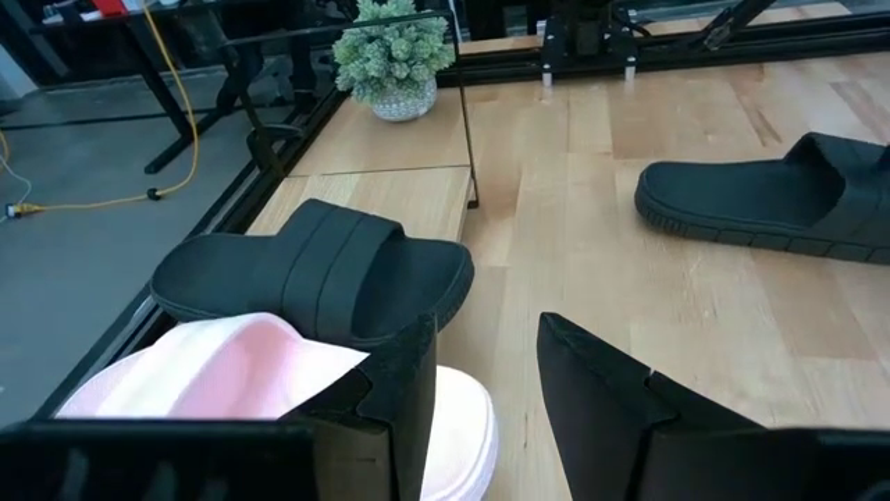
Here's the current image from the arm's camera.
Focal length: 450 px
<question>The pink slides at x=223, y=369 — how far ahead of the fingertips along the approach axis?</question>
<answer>Roughly 0.103m.</answer>
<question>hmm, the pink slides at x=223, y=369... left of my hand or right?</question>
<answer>Left.</answer>
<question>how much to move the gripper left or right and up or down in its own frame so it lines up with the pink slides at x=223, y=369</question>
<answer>Left by 0.129m, then down by 0.081m.</answer>
